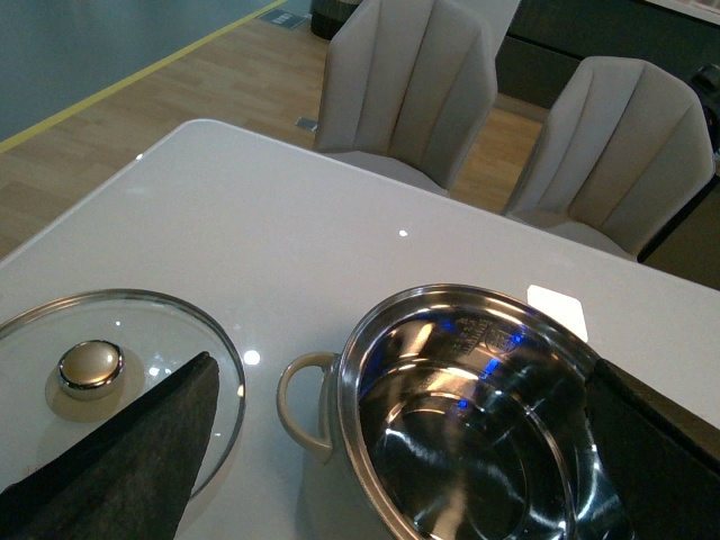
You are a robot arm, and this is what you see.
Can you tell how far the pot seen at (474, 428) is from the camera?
39.9 cm from the camera.
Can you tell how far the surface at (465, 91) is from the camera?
124.1 cm from the camera.
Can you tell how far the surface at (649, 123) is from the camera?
122.9 cm from the camera.
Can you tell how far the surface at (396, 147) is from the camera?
142.5 cm from the camera.
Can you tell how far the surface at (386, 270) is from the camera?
60.6 cm from the camera.
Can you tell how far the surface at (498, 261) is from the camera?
68.2 cm from the camera.
